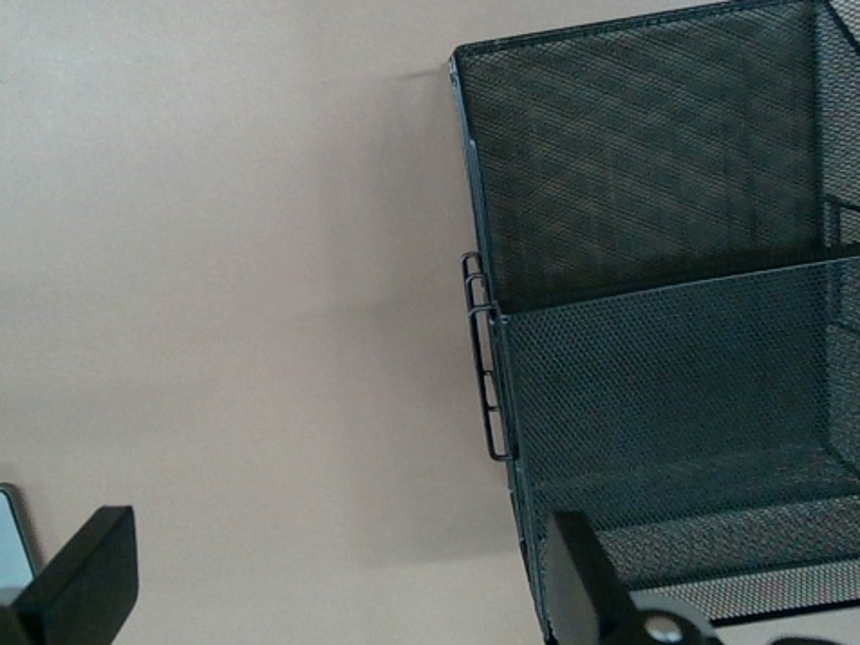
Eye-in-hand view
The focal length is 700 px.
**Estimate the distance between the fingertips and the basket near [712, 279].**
Approximately 25.1 cm.

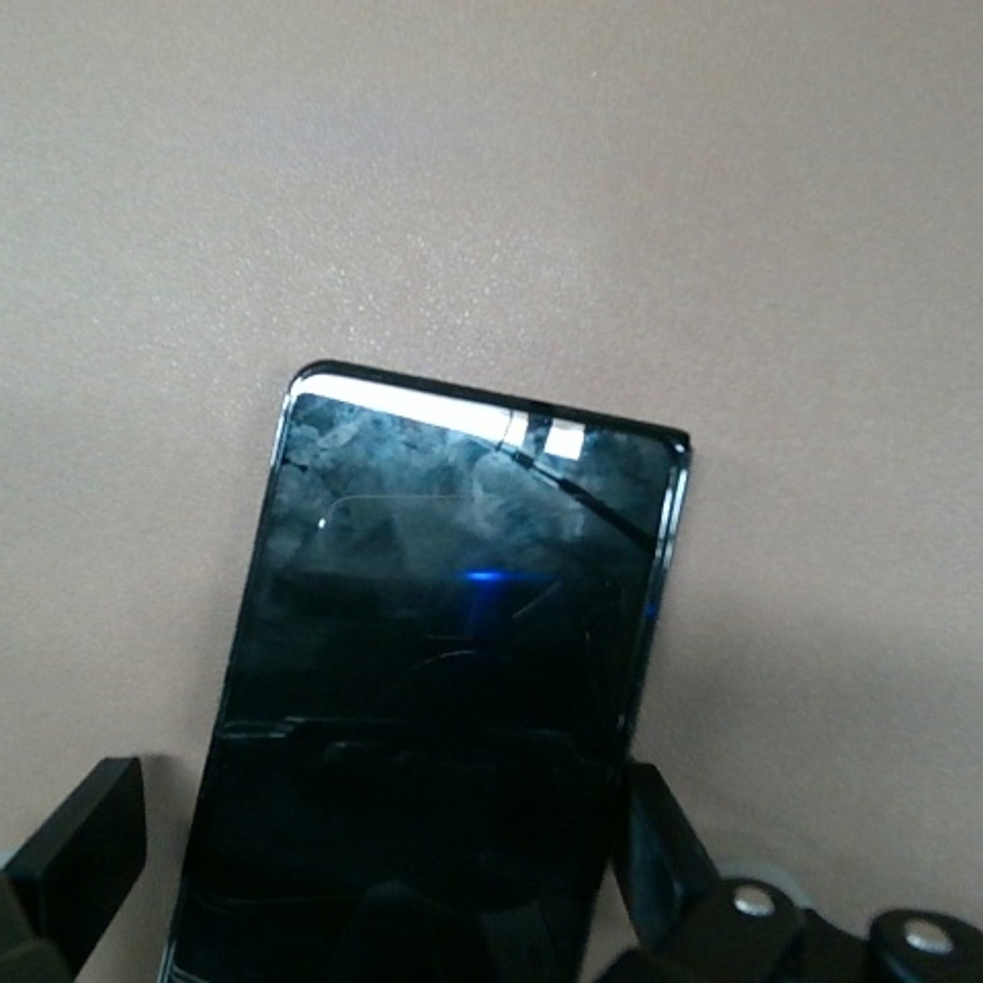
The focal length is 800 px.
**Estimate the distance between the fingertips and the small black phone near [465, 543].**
Approximately 6.0 cm.

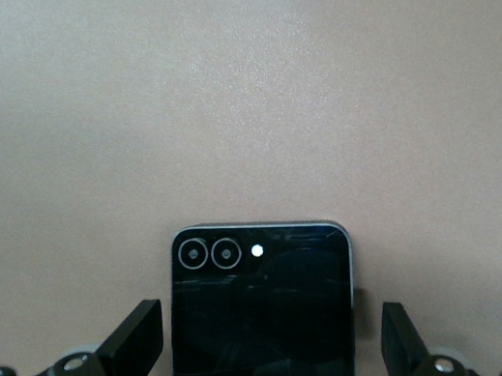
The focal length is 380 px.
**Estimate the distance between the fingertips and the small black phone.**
Approximately 2.0 cm.

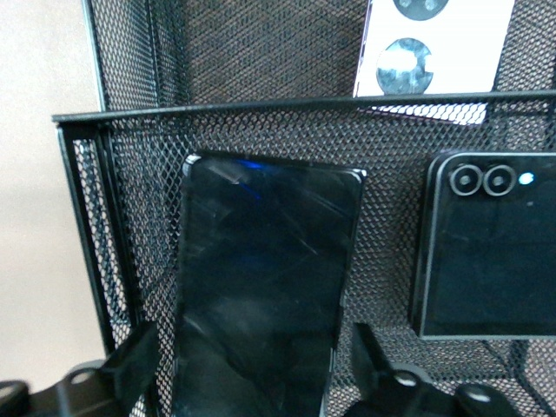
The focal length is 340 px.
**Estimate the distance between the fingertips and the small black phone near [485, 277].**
Approximately 10.5 cm.

